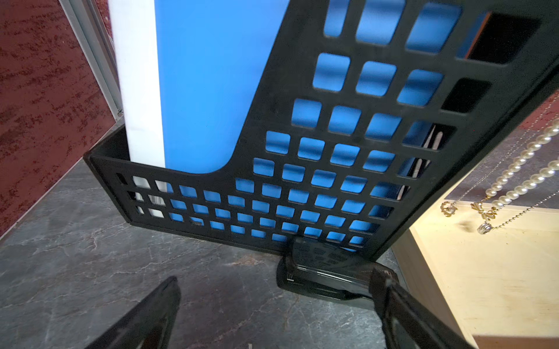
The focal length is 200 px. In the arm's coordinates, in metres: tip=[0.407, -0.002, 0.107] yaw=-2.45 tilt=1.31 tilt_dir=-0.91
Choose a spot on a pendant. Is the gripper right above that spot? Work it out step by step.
Pendant: at (486, 227)
Going straight down, the gripper lands at: (264, 334)
Error right in the picture: about 0.279 m
Error up in the picture: about 0.104 m
Picture right, in the arm's axes = (cos(yaw), sin(yaw)) = (cos(-2.45), sin(-2.45)) = (-0.770, -0.638)
Picture up, in the arm's axes = (-sin(yaw), cos(yaw)) = (0.638, -0.770)
Move = error right * picture right + error up * picture up = 0.279 * (-0.770, -0.638) + 0.104 * (0.638, -0.770) = (-0.148, -0.258) m
Target = tip + move = (0.407, -0.002) + (-0.148, -0.258) = (0.259, -0.260) m
Distance to move = sqrt((-0.148)^2 + (-0.258)^2) = 0.297 m
Lined up (within 0.02 m)? 0.297 >= 0.02, so no
